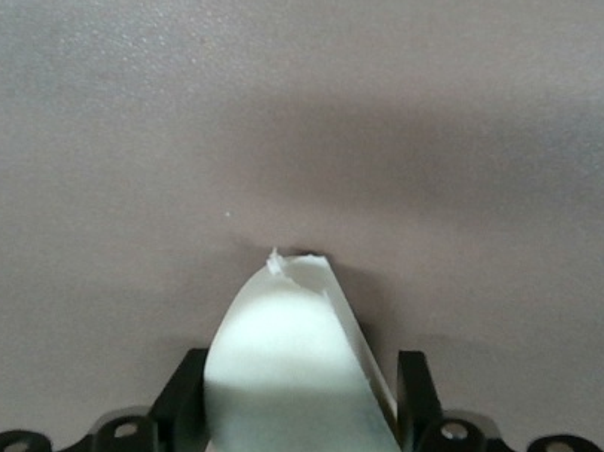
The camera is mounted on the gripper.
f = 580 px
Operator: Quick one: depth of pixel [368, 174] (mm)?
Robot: ~157 millimetres
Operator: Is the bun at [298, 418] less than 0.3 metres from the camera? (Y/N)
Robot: Y
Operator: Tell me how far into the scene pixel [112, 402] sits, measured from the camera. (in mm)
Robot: ~177 millimetres
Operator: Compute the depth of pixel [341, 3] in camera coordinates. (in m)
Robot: ~0.147 metres
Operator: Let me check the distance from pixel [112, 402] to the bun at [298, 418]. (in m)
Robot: ~0.067 metres
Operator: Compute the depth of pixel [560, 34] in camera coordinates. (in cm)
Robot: ~14.5 centimetres
